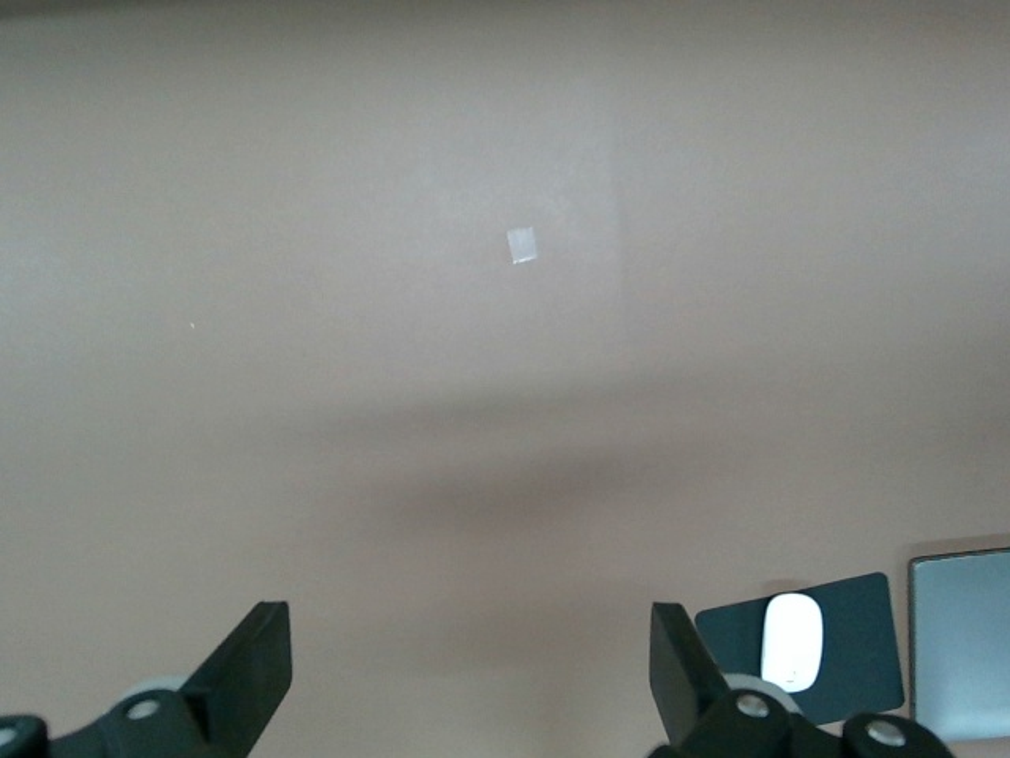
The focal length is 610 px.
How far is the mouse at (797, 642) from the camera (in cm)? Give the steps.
Real span ≈ 6.2 cm
Opposite edges: (762, 640), (822, 644)
Apparent span = √((822 − 762)² + (644 − 640)²) = 60 px
Distance = focal length × real span / apparent span = 610 × 6.2 / 60 = 63.0 cm
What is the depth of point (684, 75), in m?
0.551
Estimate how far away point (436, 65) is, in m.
0.549
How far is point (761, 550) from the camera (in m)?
0.628
